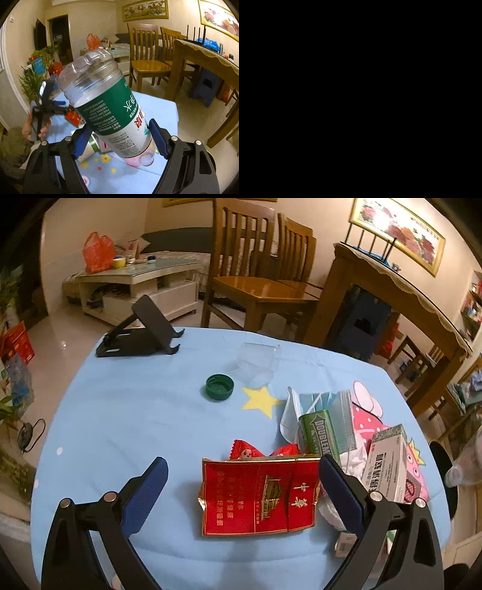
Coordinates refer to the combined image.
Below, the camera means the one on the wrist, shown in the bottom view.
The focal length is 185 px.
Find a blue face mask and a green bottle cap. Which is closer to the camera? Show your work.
Blue face mask: pixel (327, 406), depth: about 17.9 cm
Green bottle cap: pixel (220, 387), depth: about 21.5 cm
Compare the depths: 17.9 < 21.5
Closer to the camera: blue face mask
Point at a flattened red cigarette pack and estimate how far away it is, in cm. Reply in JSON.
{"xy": [259, 497], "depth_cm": 12.7}
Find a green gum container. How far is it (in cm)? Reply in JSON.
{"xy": [316, 433], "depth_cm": 15.6}
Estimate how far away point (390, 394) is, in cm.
30.0
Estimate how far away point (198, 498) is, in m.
0.12
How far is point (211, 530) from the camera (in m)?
0.11
